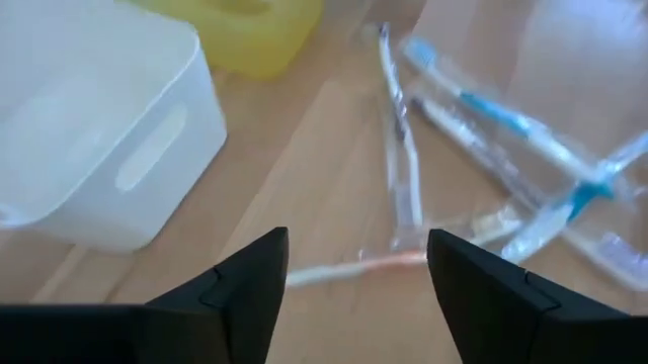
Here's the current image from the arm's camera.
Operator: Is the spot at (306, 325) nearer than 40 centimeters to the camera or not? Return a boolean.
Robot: true
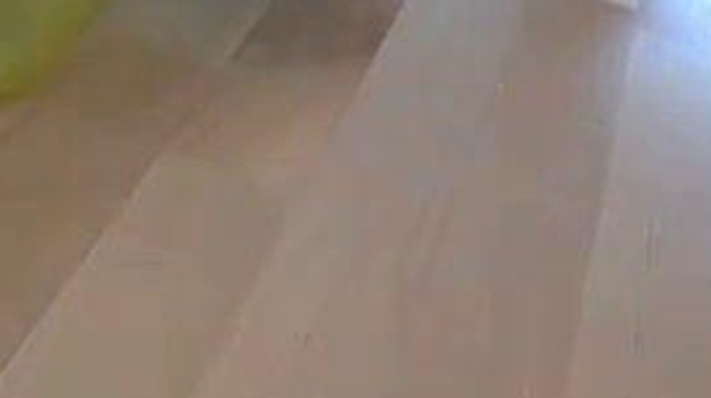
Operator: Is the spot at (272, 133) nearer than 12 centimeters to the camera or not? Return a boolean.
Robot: false
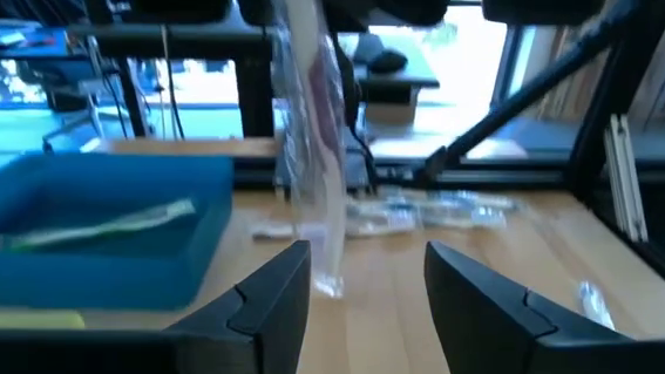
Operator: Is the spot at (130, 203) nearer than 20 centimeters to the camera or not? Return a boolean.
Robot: false
